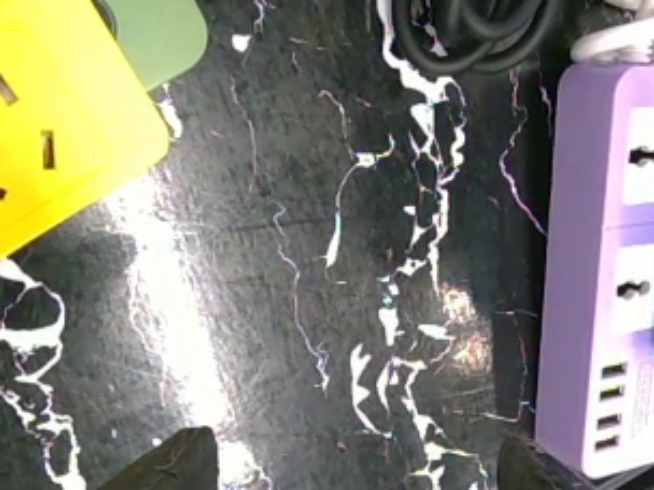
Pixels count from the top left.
The camera is separated from the point at (x=629, y=13) by 13.3 inches.
Measured point to point, the point at (x=332, y=145) and the point at (x=564, y=20) are 4.2 inches apart.
As far as I can tell, the point at (x=362, y=426) is 12.3 inches from the camera.
The distance from the camera to the point at (x=175, y=398) is 11.0 inches.
The camera depth at the point at (x=564, y=20) is 12.8 inches.
The estimated depth of the point at (x=332, y=145) from the camera is 11.5 inches.
The camera sees the point at (x=530, y=424) at a depth of 13.6 inches.
Measured from the camera, the point at (x=340, y=402) is 12.0 inches away.
